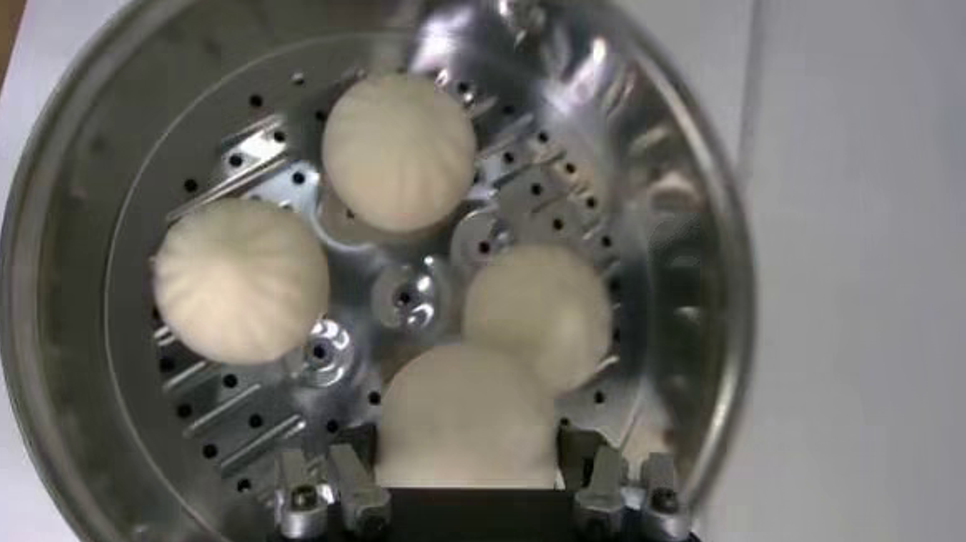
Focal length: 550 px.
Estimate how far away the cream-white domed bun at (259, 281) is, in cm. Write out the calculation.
Physical size ≈ 7.3 cm
Edge pixels: (153, 281), (328, 281)
Apparent size = 328 - 153 = 175 px
Distance from the camera = focal length * physical size / apparent size = 550 * 7.3 / 175 = 22.9 cm
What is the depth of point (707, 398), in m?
0.234
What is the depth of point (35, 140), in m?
0.194
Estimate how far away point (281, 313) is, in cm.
23.2
